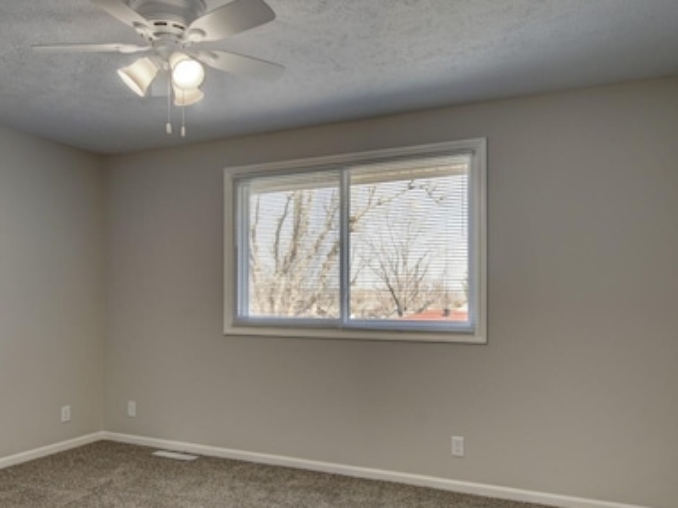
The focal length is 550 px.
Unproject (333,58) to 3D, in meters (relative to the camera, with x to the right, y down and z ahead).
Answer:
(-0.02, -1.01, 2.93)

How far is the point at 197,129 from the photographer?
420 cm

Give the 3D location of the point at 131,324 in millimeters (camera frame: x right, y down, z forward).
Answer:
(-1788, 619, 4748)

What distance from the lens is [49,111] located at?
12.5 feet

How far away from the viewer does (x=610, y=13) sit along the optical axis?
2412 mm

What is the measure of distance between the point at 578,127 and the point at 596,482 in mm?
2086

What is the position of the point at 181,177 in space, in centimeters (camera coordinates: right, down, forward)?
(-130, -62, 462)

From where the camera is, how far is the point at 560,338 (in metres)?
3.19

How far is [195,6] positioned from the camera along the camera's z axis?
232cm

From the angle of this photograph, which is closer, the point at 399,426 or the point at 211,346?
the point at 399,426

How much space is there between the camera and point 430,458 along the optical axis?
3502 millimetres

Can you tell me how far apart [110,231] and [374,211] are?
251cm

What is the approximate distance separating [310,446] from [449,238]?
180 cm

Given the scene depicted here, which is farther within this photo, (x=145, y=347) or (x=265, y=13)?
(x=145, y=347)

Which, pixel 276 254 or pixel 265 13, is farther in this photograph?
pixel 276 254

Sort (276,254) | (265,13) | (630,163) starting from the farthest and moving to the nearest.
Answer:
(276,254) > (630,163) > (265,13)

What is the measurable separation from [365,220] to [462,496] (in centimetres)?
194

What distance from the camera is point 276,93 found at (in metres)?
3.45

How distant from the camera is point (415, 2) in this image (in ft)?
7.76

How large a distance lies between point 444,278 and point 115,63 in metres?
2.28

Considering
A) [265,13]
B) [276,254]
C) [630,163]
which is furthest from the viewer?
[276,254]

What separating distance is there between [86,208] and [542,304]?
382cm

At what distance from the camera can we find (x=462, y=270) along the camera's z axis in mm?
3532
